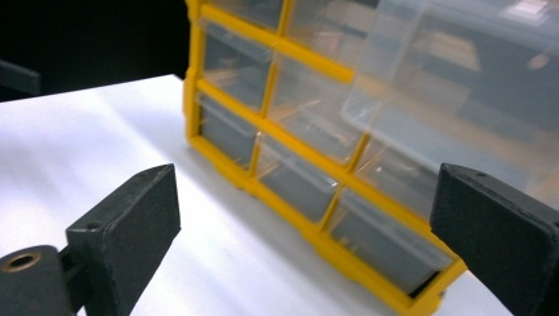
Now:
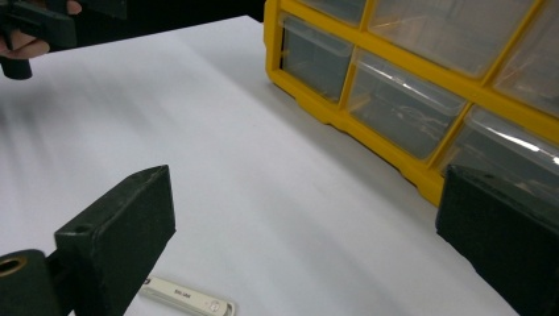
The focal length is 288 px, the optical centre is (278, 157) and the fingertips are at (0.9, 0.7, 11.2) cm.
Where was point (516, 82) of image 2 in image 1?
[367, 172]
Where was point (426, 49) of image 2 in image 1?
[310, 139]
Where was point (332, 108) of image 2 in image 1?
[244, 175]
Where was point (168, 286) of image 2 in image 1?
out of view
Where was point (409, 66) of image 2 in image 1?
[298, 151]
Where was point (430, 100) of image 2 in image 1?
[314, 180]
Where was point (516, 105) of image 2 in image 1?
[369, 191]
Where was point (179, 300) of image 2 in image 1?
out of view
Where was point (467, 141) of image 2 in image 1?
[343, 213]
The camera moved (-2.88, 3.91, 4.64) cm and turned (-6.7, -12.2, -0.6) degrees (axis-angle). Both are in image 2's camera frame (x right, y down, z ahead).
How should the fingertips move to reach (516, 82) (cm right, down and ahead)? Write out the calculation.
Match in image 1: (367, 172)
Lens distortion: small
With the camera's turn undone = (367, 172) rotated by (6.7, 12.2, 0.6) degrees = (440, 139)
Shift in x = 440 − 516 = -76 px
Pixels from centre = 440 − 278 = 162 px
Depth = (focal length × move right − pixels from centre × move ahead) / shift = (288 × (-2.88) − 162 × 4.64) / (-76) = (-829.44 − 751.68) / (-76) = -1581.12 / (-76) = 20.8 cm
Right of the camera ≈ 17.4 cm
Down from the camera ≈ -5.5 cm
Offset = (right, down, depth) − fingertips = (17.4, -5.5, 20.8) − (0.9, 0.7, 11.2) = (16.5, -6.2, 9.6) cm
Is that point where the fingertips would close? no
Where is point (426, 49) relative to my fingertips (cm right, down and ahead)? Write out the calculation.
Match in image 1: (310, 139)
Lens distortion: small
With the camera's turn undone = (310, 139) rotated by (6.7, 12.2, 0.6) degrees = (376, 104)
Shift in y = 104 − 49 = 55 px
Pixels from centre = 104 − 157 = -53 px
Depth = (focal length × move down − pixels from centre × move ahead) / shift = (288 × 3.91 − (-53) × 4.64) / 55 = (1126.08 − (-245.92)) / 55 = 1372 / 55 = 24.9 cm
Right of the camera ≈ 12.9 cm
Down from the camera ≈ -9.5 cm
Offset = (right, down, depth) − fingertips = (12.9, -9.5, 24.9) − (0.9, 0.7, 11.2) = (12.0, -10.2, 13.7) cm
Is that point where the fingertips would close? no
